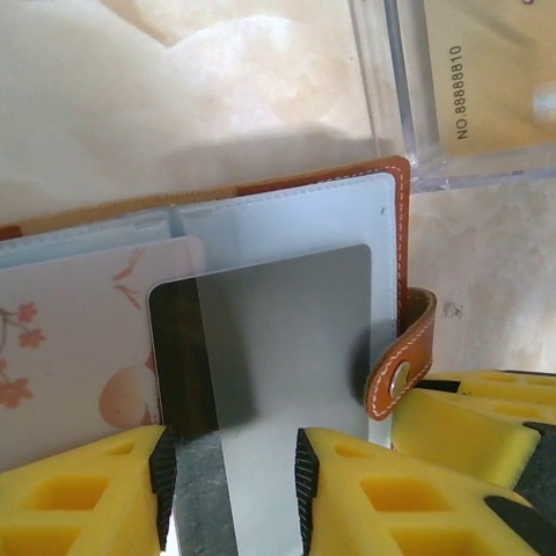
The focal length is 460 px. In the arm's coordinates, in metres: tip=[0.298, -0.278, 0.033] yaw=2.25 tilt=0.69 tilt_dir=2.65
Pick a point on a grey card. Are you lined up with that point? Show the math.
Grey card: pixel (273, 336)
Going straight down, the gripper lands at: (219, 436)
Offset right in the picture: about 0.014 m
Offset up in the picture: about 0.021 m
Picture right, in the arm's axes = (cos(yaw), sin(yaw)) = (cos(2.25), sin(2.25)) = (-0.628, 0.778)
Picture up, in the arm's axes = (-sin(yaw), cos(yaw)) = (-0.778, -0.628)
Move = offset right * picture right + offset up * picture up = 0.014 * (-0.628, 0.778) + 0.021 * (-0.778, -0.628) = (-0.025, -0.002) m
New position = tip + move = (0.298, -0.278) + (-0.025, -0.002) = (0.273, -0.280) m
Distance to move = sqrt((-0.025)^2 + (-0.002)^2) = 0.025 m
Lined up (within 0.02 m)? 0.025 >= 0.02, so no
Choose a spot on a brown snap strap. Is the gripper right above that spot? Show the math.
Brown snap strap: pixel (403, 353)
Going straight down, the gripper lands at: (219, 436)
Offset right in the picture: about 0.046 m
Offset up in the picture: about 0.013 m
Picture right, in the arm's axes = (cos(yaw), sin(yaw)) = (cos(2.25), sin(2.25)) = (-0.628, 0.778)
Picture up, in the arm's axes = (-sin(yaw), cos(yaw)) = (-0.778, -0.628)
Move = offset right * picture right + offset up * picture up = 0.046 * (-0.628, 0.778) + 0.013 * (-0.778, -0.628) = (-0.039, 0.028) m
New position = tip + move = (0.298, -0.278) + (-0.039, 0.028) = (0.259, -0.250) m
Distance to move = sqrt((-0.039)^2 + 0.028^2) = 0.048 m
Lined up (within 0.02 m)? 0.048 >= 0.02, so no
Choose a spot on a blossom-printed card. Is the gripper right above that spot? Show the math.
Blossom-printed card: pixel (8, 360)
Going straight down, the gripper lands at: (219, 436)
Offset right in the picture: about -0.038 m
Offset up in the picture: about 0.024 m
Picture right, in the arm's axes = (cos(yaw), sin(yaw)) = (cos(2.25), sin(2.25)) = (-0.628, 0.778)
Picture up, in the arm's axes = (-sin(yaw), cos(yaw)) = (-0.778, -0.628)
Move = offset right * picture right + offset up * picture up = -0.038 * (-0.628, 0.778) + 0.024 * (-0.778, -0.628) = (0.005, -0.045) m
New position = tip + move = (0.298, -0.278) + (0.005, -0.045) = (0.303, -0.323) m
Distance to move = sqrt(0.005^2 + (-0.045)^2) = 0.045 m
Lined up (within 0.02 m)? 0.045 >= 0.02, so no
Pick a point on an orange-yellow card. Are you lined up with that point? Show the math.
Orange-yellow card: pixel (499, 70)
Going straight down, the gripper lands at: (219, 436)
Offset right in the picture: about 0.082 m
Offset up in the picture: about 0.084 m
Picture right, in the arm's axes = (cos(yaw), sin(yaw)) = (cos(2.25), sin(2.25)) = (-0.628, 0.778)
Picture up, in the arm's axes = (-sin(yaw), cos(yaw)) = (-0.778, -0.628)
Move = offset right * picture right + offset up * picture up = 0.082 * (-0.628, 0.778) + 0.084 * (-0.778, -0.628) = (-0.117, 0.011) m
New position = tip + move = (0.298, -0.278) + (-0.117, 0.011) = (0.181, -0.267) m
Distance to move = sqrt((-0.117)^2 + 0.011^2) = 0.118 m
Lined up (within 0.02 m)? 0.118 >= 0.02, so no
